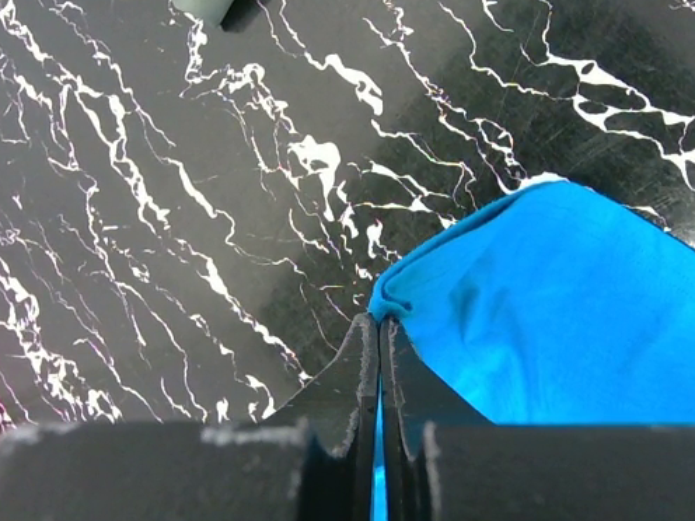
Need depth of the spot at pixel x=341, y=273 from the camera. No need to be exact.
14 inches

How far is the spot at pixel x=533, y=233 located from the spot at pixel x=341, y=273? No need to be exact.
5 inches

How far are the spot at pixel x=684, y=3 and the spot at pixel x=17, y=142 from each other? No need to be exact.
21 inches

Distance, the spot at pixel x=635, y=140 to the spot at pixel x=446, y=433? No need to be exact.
11 inches

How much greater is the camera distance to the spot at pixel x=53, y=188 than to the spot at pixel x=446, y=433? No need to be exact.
18 inches

